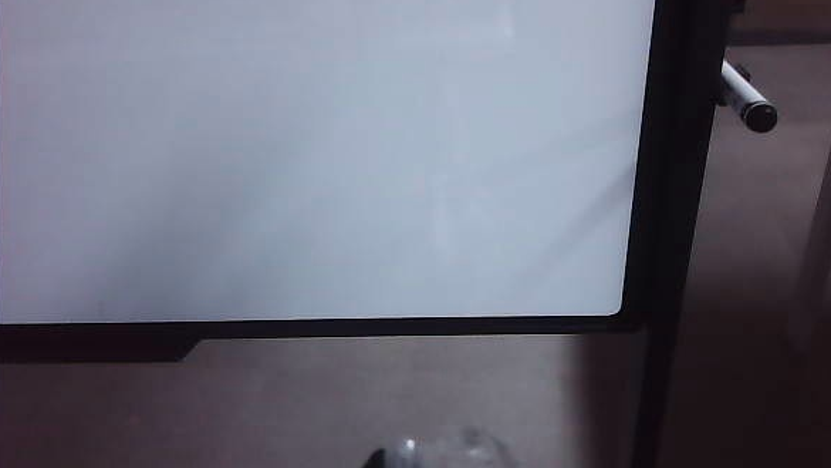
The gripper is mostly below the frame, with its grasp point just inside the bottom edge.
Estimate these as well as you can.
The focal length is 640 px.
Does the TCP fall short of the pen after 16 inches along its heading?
no
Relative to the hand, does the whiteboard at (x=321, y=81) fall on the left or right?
left
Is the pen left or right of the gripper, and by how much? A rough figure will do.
6 inches right
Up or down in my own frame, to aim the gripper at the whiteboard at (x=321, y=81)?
down
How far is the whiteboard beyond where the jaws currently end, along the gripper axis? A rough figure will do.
about 12 inches
